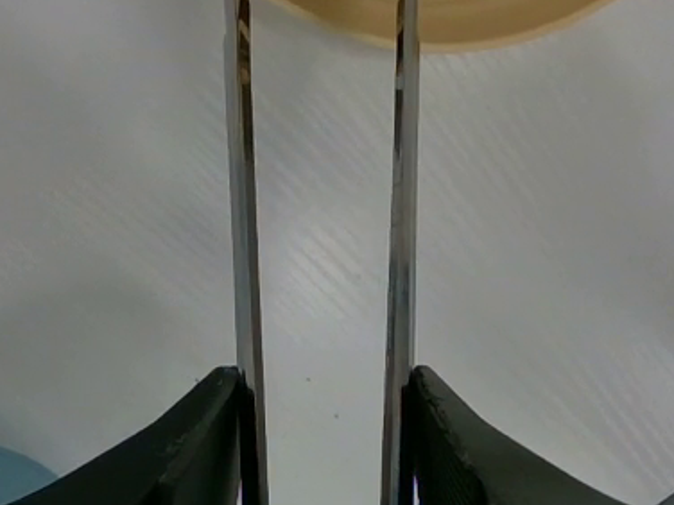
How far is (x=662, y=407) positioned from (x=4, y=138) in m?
0.284

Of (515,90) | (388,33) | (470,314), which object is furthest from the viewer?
(470,314)

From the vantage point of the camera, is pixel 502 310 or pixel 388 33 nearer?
pixel 388 33

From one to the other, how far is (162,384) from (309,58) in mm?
137

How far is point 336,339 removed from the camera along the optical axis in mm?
276

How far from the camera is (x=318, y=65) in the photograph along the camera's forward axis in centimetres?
24.5

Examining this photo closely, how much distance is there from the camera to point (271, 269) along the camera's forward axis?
26.5 centimetres

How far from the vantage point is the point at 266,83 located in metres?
0.245

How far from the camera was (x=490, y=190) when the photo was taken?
0.869 feet

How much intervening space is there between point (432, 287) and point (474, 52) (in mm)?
87

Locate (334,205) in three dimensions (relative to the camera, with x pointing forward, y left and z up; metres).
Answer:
(0.260, 0.001, 0.017)

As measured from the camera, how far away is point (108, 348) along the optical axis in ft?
0.878

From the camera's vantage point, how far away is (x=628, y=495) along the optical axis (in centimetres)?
31.5

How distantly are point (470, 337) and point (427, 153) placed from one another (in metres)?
0.077

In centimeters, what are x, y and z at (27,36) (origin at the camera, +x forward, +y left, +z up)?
(23.2, 10.2, 7.1)

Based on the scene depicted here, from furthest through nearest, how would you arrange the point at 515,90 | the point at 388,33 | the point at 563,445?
1. the point at 563,445
2. the point at 515,90
3. the point at 388,33

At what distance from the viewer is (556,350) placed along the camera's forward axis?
0.288 meters

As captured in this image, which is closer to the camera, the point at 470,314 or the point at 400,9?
the point at 400,9

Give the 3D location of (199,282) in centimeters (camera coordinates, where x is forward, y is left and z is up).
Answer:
(26.3, 5.2, -1.1)

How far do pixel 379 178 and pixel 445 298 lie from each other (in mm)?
55

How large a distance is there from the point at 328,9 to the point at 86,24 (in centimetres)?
8.1

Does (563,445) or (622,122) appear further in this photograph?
(563,445)

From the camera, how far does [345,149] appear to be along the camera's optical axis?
0.254m
